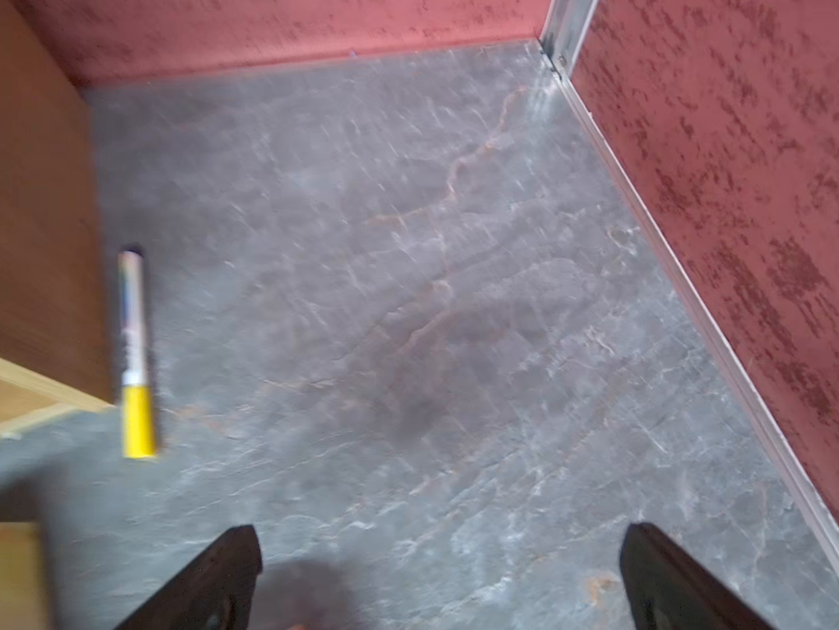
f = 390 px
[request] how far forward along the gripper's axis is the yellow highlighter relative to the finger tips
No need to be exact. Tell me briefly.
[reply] Roughly 13 cm ahead of the tips.
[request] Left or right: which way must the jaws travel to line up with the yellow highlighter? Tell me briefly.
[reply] My answer: left.
